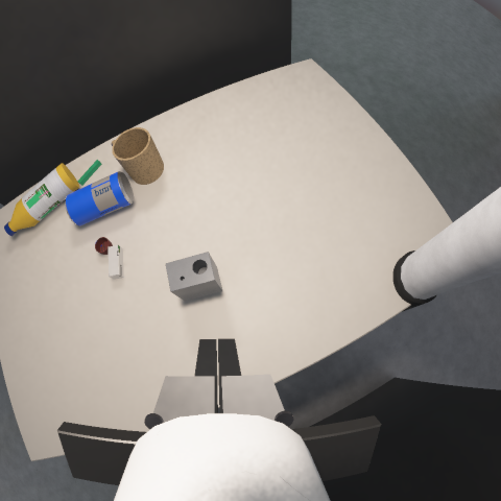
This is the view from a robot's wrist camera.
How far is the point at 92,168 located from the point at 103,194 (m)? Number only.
0.14
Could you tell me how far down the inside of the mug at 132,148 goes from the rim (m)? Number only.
0.08
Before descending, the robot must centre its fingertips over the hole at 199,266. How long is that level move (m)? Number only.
0.13
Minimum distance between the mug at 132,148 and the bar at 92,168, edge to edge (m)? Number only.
0.06
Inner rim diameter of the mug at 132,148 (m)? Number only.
0.07
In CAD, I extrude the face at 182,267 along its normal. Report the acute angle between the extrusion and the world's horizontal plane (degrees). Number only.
90
